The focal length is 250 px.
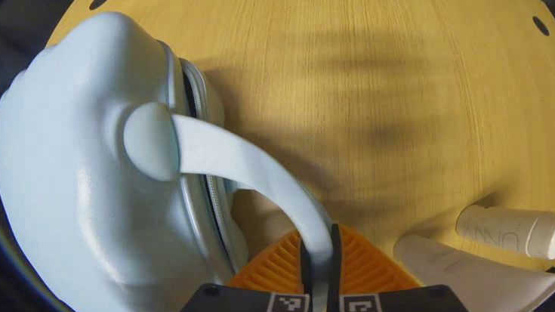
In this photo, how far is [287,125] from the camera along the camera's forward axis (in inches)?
8.42

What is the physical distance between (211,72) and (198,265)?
197 mm

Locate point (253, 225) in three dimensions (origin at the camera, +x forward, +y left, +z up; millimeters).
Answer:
(209, 24, -70)

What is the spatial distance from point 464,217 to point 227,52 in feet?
1.00

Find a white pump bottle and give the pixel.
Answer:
(524, 230)

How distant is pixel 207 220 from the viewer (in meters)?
0.14

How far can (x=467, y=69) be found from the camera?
0.20m

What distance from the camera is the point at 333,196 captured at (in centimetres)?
20.3

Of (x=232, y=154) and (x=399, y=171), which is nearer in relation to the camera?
(x=232, y=154)

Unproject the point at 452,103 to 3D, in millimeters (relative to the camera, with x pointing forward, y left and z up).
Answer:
(198, -181, 59)

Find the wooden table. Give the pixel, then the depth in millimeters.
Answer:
(372, 43), 214 millimeters

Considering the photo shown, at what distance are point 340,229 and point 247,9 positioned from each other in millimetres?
271

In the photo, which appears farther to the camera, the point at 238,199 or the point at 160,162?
the point at 238,199

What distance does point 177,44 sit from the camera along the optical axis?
0.24 meters

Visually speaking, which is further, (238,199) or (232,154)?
(238,199)

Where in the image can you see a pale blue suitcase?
(69,188)

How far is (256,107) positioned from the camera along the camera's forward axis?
0.22 metres

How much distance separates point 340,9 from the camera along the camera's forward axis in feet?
0.72

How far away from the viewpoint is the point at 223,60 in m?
0.23

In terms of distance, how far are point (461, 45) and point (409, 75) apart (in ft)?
0.34

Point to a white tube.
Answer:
(478, 282)
